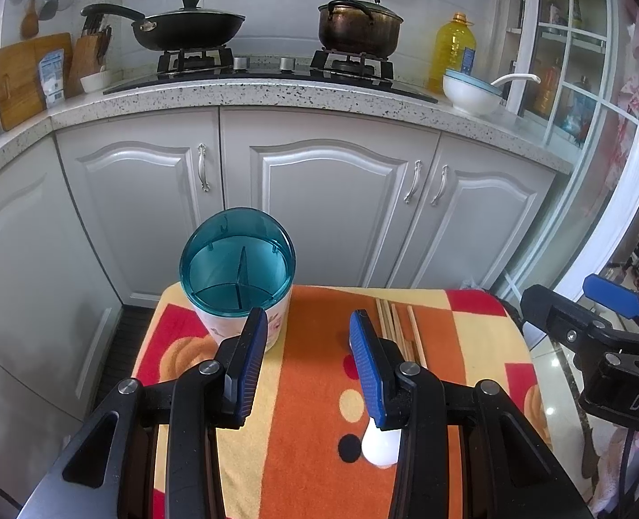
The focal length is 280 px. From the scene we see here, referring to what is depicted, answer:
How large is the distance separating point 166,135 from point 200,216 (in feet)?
0.682

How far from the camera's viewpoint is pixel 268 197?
1.875ft

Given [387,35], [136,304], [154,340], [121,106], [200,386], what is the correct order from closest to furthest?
[200,386] → [154,340] → [121,106] → [387,35] → [136,304]

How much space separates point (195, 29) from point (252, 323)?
699 millimetres

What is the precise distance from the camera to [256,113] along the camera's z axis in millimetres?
441

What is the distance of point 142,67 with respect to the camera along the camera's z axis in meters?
0.706

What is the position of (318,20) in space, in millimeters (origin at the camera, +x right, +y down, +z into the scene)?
(8, -837, 696)

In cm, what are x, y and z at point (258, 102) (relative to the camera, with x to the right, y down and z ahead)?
(-10.3, -26.7, 40.8)

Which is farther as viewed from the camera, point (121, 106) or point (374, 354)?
point (121, 106)

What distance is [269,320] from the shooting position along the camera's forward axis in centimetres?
26.7

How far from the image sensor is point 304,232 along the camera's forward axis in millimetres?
646

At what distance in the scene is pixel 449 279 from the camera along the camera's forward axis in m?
0.818

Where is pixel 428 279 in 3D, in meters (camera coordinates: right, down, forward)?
(0.337, 0.062, 0.805)

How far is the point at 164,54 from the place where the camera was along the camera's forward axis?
1.723 feet

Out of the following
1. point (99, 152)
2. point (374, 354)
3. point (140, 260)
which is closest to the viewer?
point (374, 354)

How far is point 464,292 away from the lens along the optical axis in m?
0.446

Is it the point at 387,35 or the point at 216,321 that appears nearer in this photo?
the point at 216,321

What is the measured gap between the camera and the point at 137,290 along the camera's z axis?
0.764m

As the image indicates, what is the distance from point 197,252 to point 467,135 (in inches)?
20.98

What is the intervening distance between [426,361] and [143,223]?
67.5 centimetres

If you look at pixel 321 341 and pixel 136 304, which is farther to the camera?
pixel 136 304

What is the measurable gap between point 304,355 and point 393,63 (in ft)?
3.355

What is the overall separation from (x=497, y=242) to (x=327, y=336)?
66.7 centimetres
